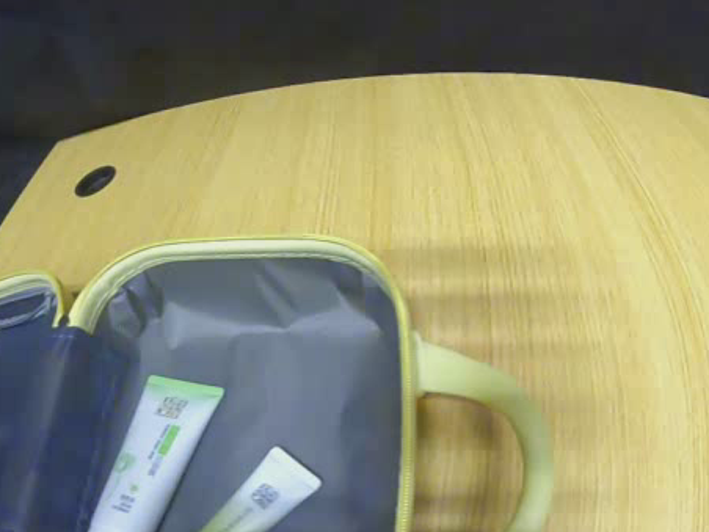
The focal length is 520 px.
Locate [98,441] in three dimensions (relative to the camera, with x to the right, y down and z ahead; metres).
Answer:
(-0.162, 0.122, 0.271)

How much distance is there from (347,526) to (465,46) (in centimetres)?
51.4

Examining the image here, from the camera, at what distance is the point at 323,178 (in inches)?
17.88

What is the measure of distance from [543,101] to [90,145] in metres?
0.530

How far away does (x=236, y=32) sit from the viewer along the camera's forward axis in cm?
47.2

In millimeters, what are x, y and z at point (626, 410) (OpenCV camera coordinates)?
(174, 85, 270)

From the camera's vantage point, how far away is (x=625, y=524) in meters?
0.222

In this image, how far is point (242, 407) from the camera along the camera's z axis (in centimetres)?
29.5

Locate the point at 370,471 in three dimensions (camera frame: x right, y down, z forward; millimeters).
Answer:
(13, 126, 255)

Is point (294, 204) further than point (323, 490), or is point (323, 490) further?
point (294, 204)

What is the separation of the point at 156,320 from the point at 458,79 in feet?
1.428

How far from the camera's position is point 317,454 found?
0.270 m

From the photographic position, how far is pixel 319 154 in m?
0.482

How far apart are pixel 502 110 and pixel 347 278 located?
1.042 feet

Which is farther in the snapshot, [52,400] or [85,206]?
[85,206]

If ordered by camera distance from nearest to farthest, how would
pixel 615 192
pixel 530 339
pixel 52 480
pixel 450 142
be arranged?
pixel 52 480 < pixel 530 339 < pixel 615 192 < pixel 450 142

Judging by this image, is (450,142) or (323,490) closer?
(323,490)

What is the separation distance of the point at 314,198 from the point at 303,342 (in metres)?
0.170

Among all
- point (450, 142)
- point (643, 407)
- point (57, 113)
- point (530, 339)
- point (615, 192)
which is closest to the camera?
point (643, 407)

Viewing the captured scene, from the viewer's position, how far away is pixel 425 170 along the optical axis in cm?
44.0

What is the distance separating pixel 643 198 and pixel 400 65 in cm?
29.0

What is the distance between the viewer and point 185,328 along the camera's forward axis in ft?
1.082

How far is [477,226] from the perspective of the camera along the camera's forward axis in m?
0.387
